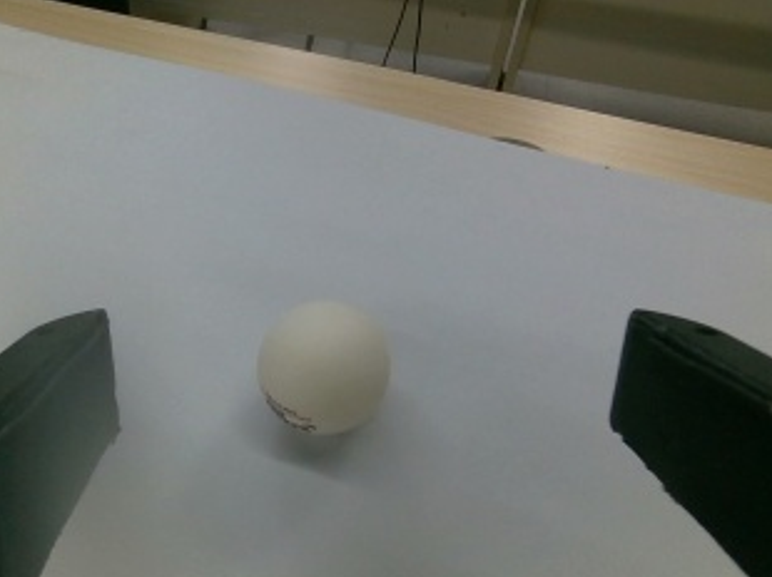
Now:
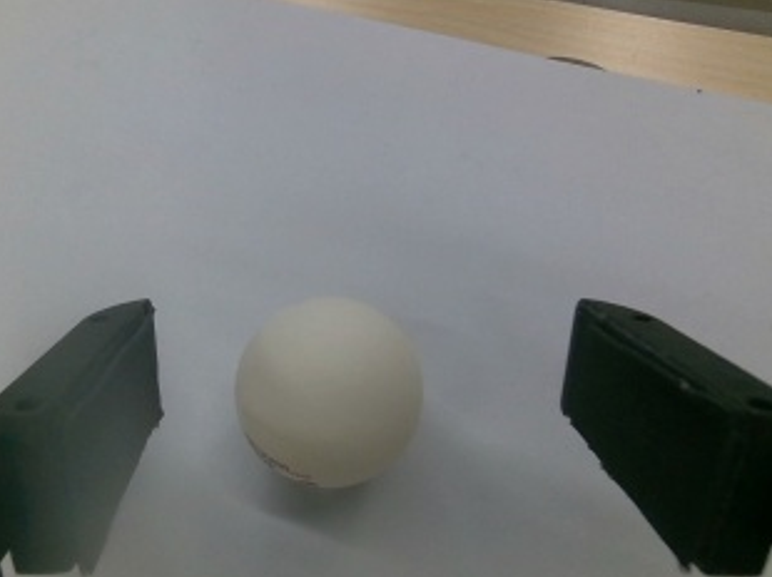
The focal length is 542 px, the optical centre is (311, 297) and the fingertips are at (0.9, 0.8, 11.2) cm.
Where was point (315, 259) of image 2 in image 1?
[309, 285]
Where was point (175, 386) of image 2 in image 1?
[201, 372]
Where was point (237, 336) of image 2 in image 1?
[248, 334]
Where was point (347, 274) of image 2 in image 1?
[336, 297]
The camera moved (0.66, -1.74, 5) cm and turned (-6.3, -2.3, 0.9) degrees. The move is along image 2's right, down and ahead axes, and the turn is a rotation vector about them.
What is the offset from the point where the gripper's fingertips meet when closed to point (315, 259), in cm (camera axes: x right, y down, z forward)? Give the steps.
In image 1: (309, 285)
Lens distortion: small
Corrected for the turn = (309, 285) rotated by (6.3, 2.3, -0.9) degrees = (330, 225)
Shift in y = 225 − 259 = -34 px
Pixels from centre = 225 − 297 = -72 px
Depth = (focal length × move down − pixels from centre × move ahead) / shift = (542 × (-1.74) − (-72) × 5) / (-34) = (-943.08 − (-360)) / (-34) = -583.08 / (-34) = 17.1 cm
Right of the camera = (x − centre x) × depth / focal length = (315 − 311) × 17.1 / 542 = 0.1 cm
Down from the camera = (y − centre y) × depth / focal length = (259 − 297) × 17.1 / 542 = -1.2 cm
From the fingertips = (right, down, depth) − fingertips = (0.1, -1.2, 17.1) − (0.9, 0.8, 11.2) = (-0.8, -2.0, 5.9) cm
Between the fingers? no
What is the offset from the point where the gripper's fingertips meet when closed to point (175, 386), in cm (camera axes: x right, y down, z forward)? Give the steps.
In image 1: (201, 372)
Lens distortion: small
Corrected for the turn = (201, 372) rotated by (6.3, 2.3, -0.9) degrees = (225, 313)
Shift in y = 313 − 386 = -73 px
Pixels from centre = 313 − 297 = 16 px
Depth = (focal length × move down − pixels from centre × move ahead) / shift = (542 × (-1.74) − 16 × 5) / (-73) = (-943.08 − 80) / (-73) = -1023.08 / (-73) = 14.0 cm
Right of the camera = (x − centre x) × depth / focal length = (175 − 311) × 14.0 / 542 = -3.5 cm
Down from the camera = (y − centre y) × depth / focal length = (386 − 297) × 14.0 / 542 = 2.3 cm
From the fingertips = (right, down, depth) − fingertips = (-3.5, 2.3, 14.0) − (0.9, 0.8, 11.2) = (-4.4, 1.5, 2.8) cm
Between the fingers? no
